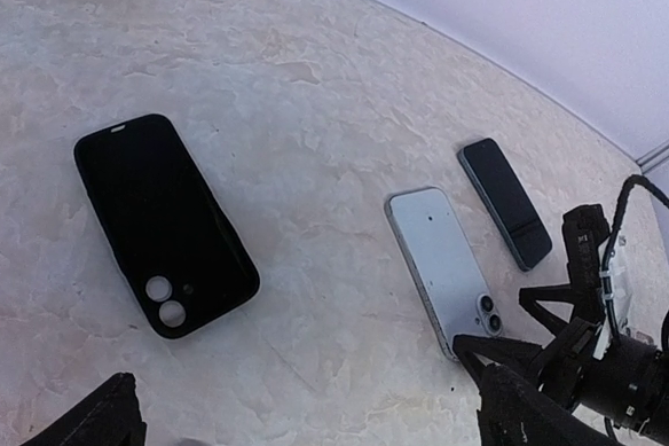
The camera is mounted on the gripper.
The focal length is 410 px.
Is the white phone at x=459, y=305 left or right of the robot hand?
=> Right
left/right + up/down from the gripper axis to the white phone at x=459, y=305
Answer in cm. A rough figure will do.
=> 13 centimeters to the right, 13 centimeters down
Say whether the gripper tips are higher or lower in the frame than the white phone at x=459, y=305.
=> Lower
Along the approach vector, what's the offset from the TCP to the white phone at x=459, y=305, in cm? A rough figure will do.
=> 17 centimeters
